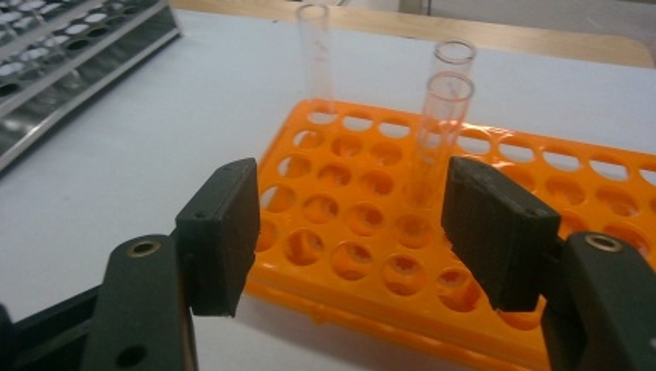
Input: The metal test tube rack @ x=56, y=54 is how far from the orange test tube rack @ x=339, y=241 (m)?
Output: Roughly 0.29 m.
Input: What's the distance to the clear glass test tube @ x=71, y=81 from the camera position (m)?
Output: Roughly 0.29 m.
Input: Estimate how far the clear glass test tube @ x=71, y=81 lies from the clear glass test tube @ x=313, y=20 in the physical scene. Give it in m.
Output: Roughly 0.25 m.
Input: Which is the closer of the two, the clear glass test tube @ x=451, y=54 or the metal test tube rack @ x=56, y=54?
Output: The clear glass test tube.
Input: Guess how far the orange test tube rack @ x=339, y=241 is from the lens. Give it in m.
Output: Roughly 0.15 m.
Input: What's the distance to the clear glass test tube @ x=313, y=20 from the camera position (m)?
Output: Roughly 0.15 m.
